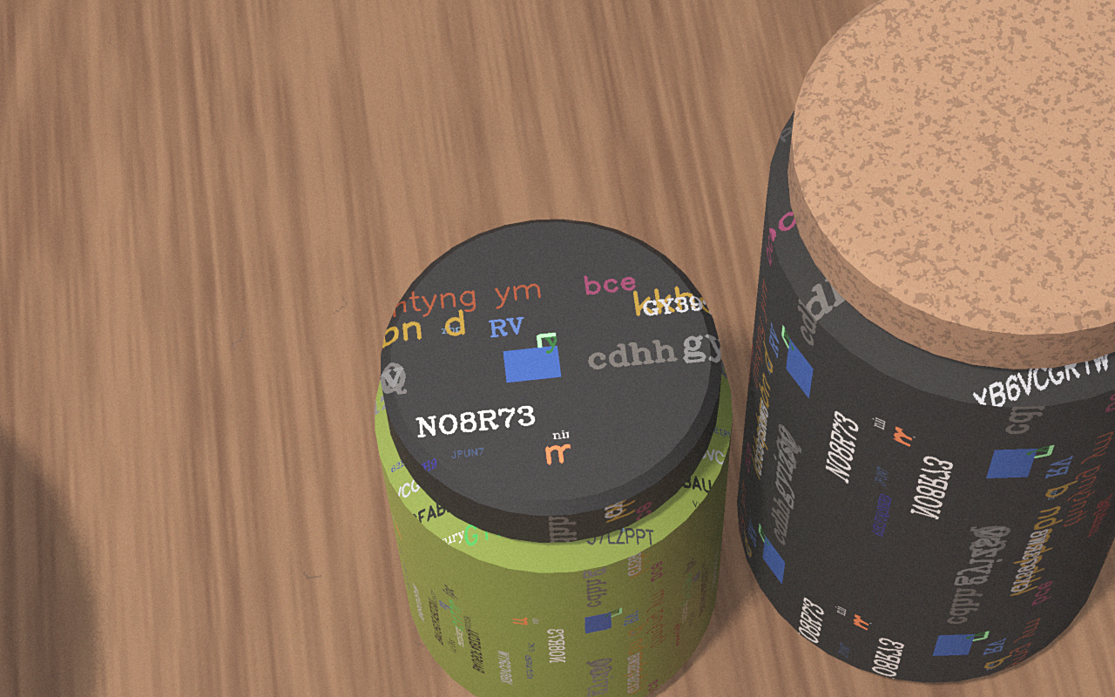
Pixel x=314, y=50 appears at a camera distance of five hundred seventy-five millimetres.
The jar at x=938, y=338 appears at a camera distance of three hundred sixty-nine millimetres.
Pixel x=979, y=618 appears at a camera distance of four hundred fifty-two millimetres.
Pixel x=50, y=651 appears at a camera distance of four hundred ninety-five millimetres.
